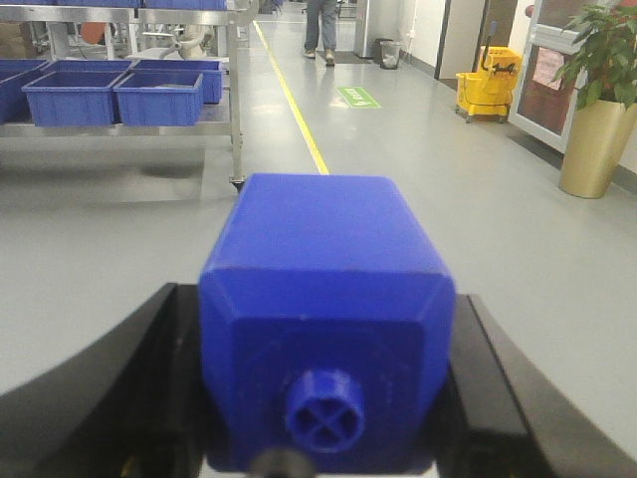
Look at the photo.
how far apart the surface at (x=267, y=185) and the small round knob at (x=325, y=409)
Round it. Don't use digits. -> six centimetres
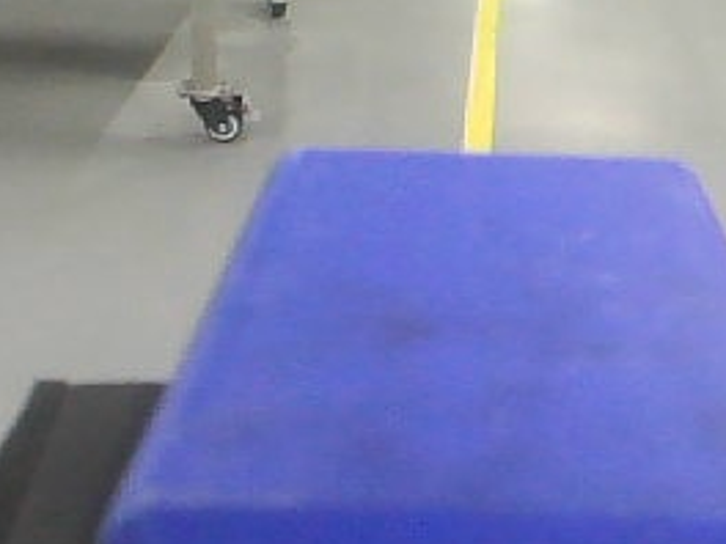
how far apart the surface at (x=86, y=89) and the surface at (x=510, y=498)
Round it. Don't use digits. -> two hundred sixty-five centimetres
